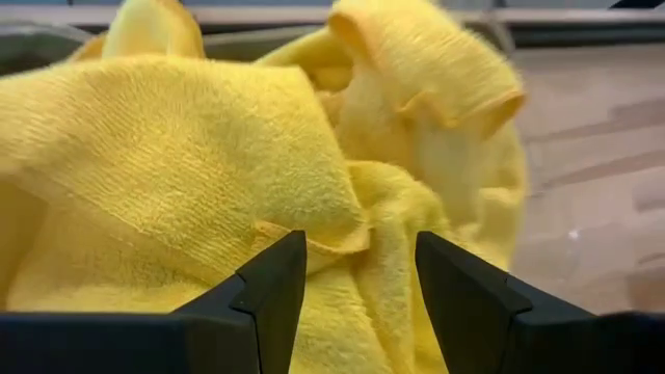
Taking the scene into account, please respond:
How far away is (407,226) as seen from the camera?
0.497ft

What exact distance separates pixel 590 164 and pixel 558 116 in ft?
0.186

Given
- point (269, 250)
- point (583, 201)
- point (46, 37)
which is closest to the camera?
point (269, 250)

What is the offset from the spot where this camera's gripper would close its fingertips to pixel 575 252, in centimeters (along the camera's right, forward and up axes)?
(20.9, 19.4, -3.8)

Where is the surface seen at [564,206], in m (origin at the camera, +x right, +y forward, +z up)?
(0.213, 0.309, -0.015)

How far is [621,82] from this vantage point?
0.355 m

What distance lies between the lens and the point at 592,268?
12.05 inches

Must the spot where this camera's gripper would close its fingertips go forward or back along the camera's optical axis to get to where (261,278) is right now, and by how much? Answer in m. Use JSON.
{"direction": "back", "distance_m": 0.039}

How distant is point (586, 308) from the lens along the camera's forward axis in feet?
0.976

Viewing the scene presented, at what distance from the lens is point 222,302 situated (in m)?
0.061

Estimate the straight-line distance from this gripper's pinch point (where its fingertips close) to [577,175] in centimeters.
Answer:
30.7

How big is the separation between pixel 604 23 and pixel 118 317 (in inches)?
18.69

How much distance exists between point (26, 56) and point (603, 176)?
481mm

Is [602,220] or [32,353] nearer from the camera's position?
[32,353]

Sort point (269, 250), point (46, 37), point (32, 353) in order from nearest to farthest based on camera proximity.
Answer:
point (32, 353) < point (269, 250) < point (46, 37)

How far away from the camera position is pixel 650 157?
1.144ft

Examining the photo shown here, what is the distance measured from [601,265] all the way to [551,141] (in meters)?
0.123

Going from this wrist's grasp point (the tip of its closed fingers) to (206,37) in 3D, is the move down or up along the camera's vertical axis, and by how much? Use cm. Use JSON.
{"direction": "up", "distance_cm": 13.0}

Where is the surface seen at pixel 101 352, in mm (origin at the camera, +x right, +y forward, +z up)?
(-24, 35, -17)

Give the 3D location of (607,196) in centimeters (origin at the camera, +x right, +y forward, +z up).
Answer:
(26.6, 32.5, -0.7)

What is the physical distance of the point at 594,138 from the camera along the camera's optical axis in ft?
1.089

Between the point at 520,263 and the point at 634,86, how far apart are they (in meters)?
0.250

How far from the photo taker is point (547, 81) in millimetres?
328

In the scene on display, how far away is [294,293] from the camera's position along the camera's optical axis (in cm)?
8.6

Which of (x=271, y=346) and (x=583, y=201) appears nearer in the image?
(x=271, y=346)

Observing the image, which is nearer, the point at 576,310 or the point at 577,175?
the point at 576,310

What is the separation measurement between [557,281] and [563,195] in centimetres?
7.9
